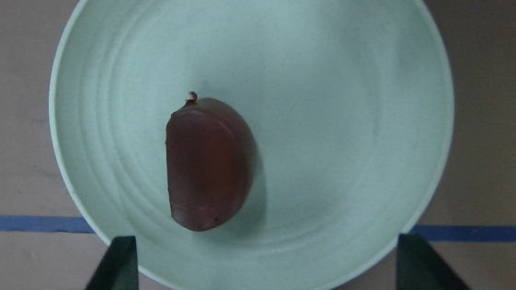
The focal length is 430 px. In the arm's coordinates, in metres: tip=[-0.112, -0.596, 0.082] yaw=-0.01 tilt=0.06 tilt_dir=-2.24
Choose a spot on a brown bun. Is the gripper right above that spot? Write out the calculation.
Brown bun: at (208, 164)
Going straight down, the gripper lands at: (258, 172)
Gap right in the image ≈ -0.023 m
Gap up in the image ≈ 0.018 m
Image right, in the arm's axes = (cos(yaw), sin(yaw)) = (cos(-0.01), sin(-0.01)) = (1.000, -0.010)
Image up, in the arm's axes = (-sin(yaw), cos(yaw)) = (0.010, 1.000)
Move = gap right × image right + gap up × image up = -0.023 × (1.000, -0.010) + 0.018 × (0.010, 1.000) = (-0.023, 0.018) m
Goal = tip + move = (-0.112, -0.596) + (-0.023, 0.018) = (-0.135, -0.578) m
Distance to move = √((-0.023)² + 0.018²) = 0.029 m
Lined up (within 0.02 m)? 0.029 ≥ 0.02, so no
